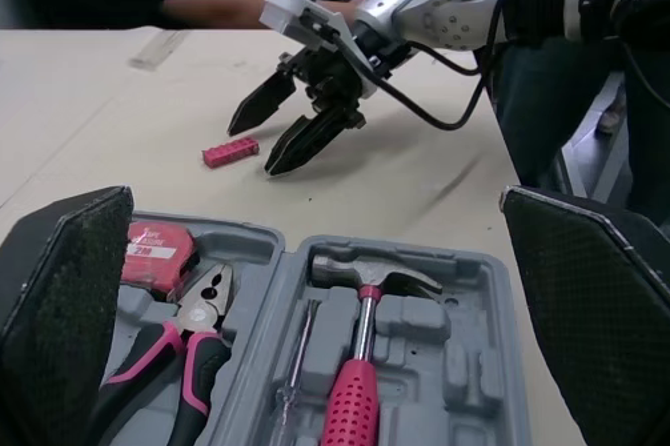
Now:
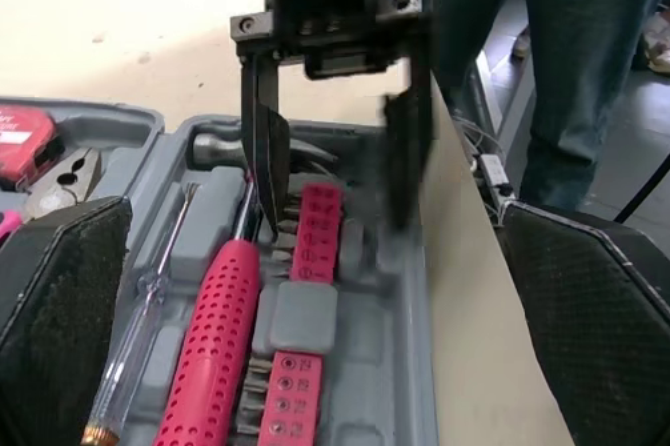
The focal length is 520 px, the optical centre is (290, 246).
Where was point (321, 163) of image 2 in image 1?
[427, 287]
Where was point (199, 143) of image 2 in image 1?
[317, 262]
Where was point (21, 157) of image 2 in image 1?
[170, 272]
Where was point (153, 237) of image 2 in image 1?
[286, 352]
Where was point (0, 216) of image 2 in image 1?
[161, 327]
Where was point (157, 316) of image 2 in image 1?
[293, 424]
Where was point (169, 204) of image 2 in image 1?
[297, 321]
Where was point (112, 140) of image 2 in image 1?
[239, 254]
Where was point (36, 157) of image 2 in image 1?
[180, 271]
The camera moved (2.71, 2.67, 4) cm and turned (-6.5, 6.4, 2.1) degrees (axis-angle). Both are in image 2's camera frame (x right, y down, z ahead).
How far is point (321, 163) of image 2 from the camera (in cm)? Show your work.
In image 1: (427, 287)
Lens distortion: small
With the camera's turn undone = (427, 287) rotated by (6.5, -6.4, -2.1) degrees = (366, 224)
Shift in y = 224 - 163 = 61 px
Pixels from centre = 224 - 246 = -22 px
Depth = (focal length * move down - pixels from centre * move ahead) / shift = (520 * 2.67 - (-22) * 4) / 61 = (1388.4 - (-88)) / 61 = 1476.4 / 61 = 24.2 cm
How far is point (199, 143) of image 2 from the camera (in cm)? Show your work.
In image 1: (317, 262)
Lens distortion: small
With the camera's turn undone = (317, 262) rotated by (6.5, -6.4, -2.1) degrees = (258, 203)
Shift in y = 203 - 143 = 60 px
Pixels from centre = 203 - 246 = -43 px
Depth = (focal length * move down - pixels from centre * move ahead) / shift = (520 * 2.67 - (-43) * 4) / 60 = (1388.4 - (-172)) / 60 = 1560.4 / 60 = 26.0 cm
